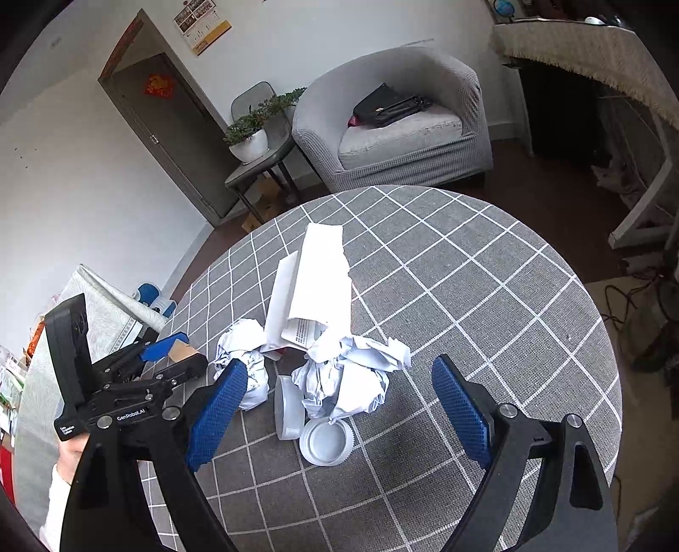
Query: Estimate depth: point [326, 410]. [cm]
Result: 11.4 cm.
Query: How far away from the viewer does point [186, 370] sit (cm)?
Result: 18.5 cm.
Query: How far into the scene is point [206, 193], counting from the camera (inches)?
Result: 84.5 in.
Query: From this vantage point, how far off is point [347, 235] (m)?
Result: 0.248 m.
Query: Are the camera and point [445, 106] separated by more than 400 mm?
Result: Yep.
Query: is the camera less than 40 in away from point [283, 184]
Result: Nope.
